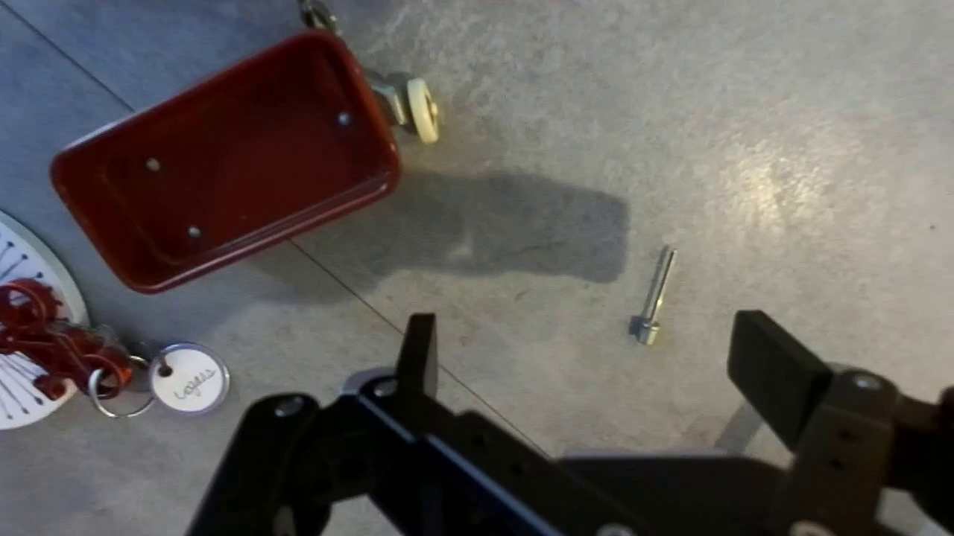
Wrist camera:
width of the small white tag at (x=190, y=391) in scene: 0.031m.
